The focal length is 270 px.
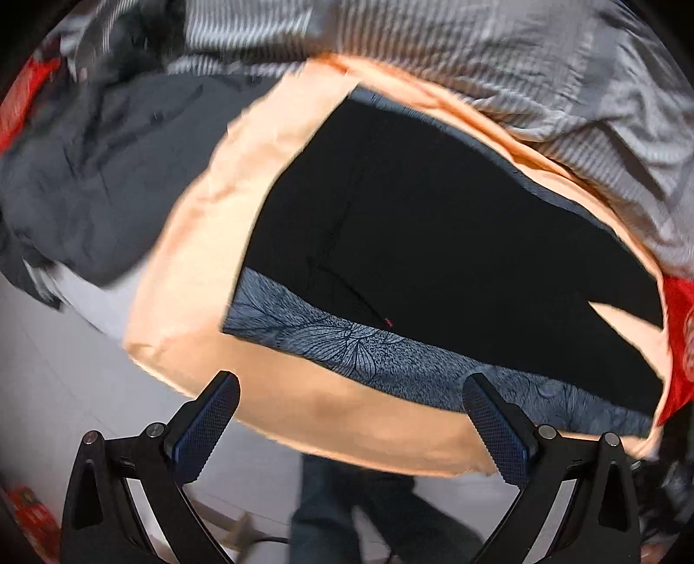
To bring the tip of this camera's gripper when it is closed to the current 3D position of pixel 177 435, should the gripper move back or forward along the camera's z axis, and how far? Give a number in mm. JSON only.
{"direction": "back", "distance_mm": 66}

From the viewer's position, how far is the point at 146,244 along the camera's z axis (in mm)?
226

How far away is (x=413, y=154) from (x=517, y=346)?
0.243 m

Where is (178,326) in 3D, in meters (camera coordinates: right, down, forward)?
(-0.170, 0.031, 0.228)

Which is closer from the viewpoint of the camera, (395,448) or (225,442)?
(395,448)

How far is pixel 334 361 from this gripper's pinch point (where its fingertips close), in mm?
87

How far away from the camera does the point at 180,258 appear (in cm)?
22.8

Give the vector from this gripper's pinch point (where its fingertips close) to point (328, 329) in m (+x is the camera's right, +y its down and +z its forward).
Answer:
(-0.017, -0.007, 0.088)

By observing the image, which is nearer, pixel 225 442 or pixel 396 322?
pixel 396 322

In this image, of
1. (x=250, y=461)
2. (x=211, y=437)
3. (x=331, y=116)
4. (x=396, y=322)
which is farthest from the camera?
(x=250, y=461)

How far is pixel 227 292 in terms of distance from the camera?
0.228 meters

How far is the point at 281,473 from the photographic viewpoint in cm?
66.9

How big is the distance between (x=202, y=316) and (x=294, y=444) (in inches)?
6.34

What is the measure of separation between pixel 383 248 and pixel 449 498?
0.927 meters

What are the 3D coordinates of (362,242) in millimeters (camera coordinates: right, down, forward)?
(13, -48, 233)

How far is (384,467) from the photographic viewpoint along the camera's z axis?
0.251m

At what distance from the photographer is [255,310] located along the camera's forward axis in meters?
0.216

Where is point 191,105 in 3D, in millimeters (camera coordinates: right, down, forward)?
(-239, -292, 276)

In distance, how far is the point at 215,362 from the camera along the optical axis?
0.756 feet

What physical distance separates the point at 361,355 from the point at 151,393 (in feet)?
2.725

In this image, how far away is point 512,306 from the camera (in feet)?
0.791

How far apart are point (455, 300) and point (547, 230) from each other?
0.688ft

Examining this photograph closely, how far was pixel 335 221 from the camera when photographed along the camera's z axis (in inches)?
9.25

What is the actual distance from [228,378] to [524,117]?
0.508m

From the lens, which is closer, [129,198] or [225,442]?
[129,198]

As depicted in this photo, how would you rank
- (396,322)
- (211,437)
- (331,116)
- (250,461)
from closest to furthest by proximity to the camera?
(211,437)
(396,322)
(331,116)
(250,461)

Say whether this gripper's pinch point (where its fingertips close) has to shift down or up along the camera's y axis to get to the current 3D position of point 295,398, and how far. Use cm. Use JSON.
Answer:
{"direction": "down", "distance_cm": 6.1}
